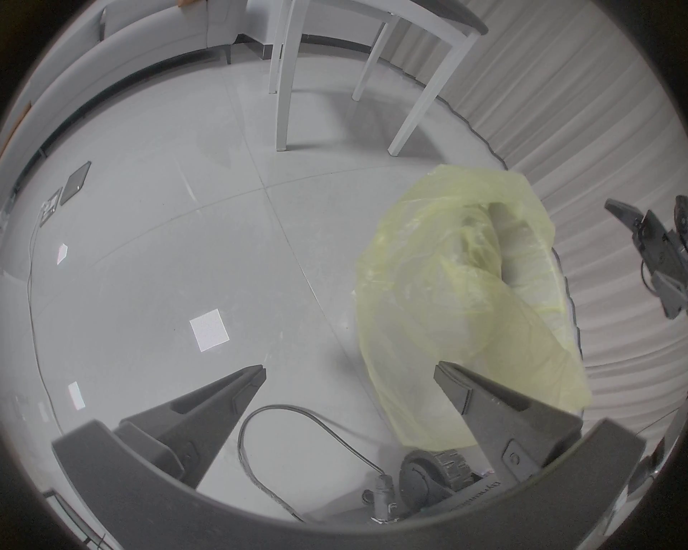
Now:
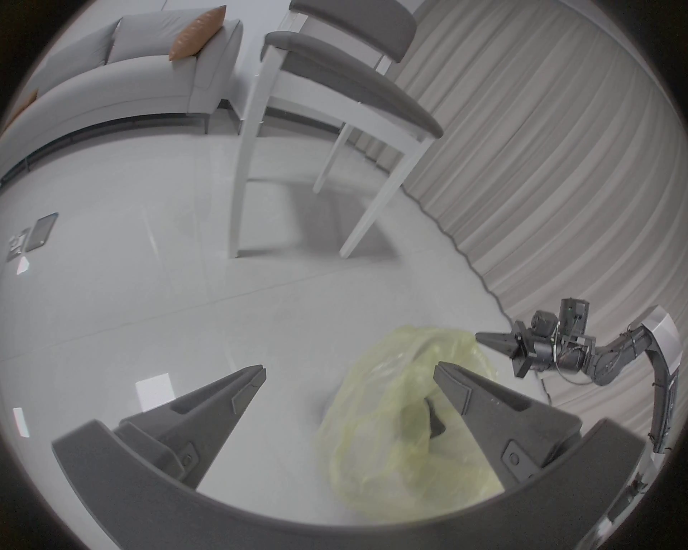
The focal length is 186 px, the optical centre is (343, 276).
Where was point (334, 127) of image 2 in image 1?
[365, 46]
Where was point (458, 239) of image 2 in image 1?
[509, 163]
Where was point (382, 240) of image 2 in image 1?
[429, 144]
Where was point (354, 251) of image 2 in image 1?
[403, 149]
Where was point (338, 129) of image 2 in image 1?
[369, 47]
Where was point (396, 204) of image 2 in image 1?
[442, 119]
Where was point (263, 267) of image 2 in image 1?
[312, 158]
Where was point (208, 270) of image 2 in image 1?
[257, 162]
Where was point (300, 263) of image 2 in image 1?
[349, 156]
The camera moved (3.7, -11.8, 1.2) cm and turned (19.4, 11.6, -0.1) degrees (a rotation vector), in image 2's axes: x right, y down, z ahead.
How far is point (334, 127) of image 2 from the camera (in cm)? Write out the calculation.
Same point in image 1: (365, 46)
Lens distortion: too large to triangulate
Depth by eye: about 176.2 cm
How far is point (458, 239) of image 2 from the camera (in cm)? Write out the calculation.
Same point in image 1: (509, 163)
Lens distortion: too large to triangulate
Depth by eye: about 127.1 cm
